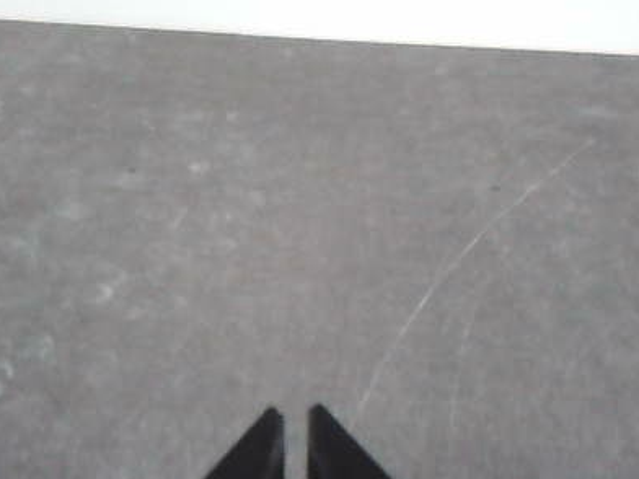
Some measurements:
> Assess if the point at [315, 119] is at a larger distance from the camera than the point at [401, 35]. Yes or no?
No
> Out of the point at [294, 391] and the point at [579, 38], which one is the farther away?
The point at [579, 38] sits farther back.
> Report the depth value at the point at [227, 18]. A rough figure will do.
About 681 mm from the camera.
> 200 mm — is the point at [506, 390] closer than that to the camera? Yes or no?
No
